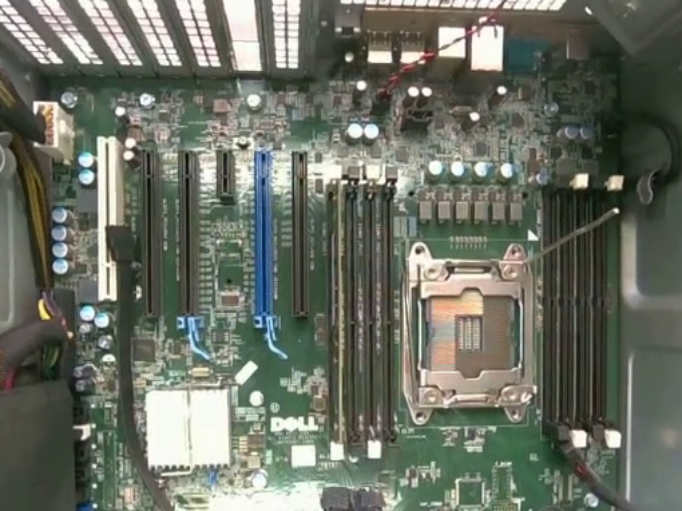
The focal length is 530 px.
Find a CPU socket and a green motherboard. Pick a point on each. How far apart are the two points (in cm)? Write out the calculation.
CPU socket: pixel (467, 308), depth ≈ 30.0 cm
Green motherboard: pixel (270, 415), depth ≈ 29.6 cm
Difference across the image ≈ 12.7 cm
Depth difference = 30.0 - 29.6 = 0.4 cm
Total distance = √(difference across the image² + depth difference²) = √(12.7² + 0.4²) = 12.7 cm
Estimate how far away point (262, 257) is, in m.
0.29
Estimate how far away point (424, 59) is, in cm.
27.9
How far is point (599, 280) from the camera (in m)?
0.30
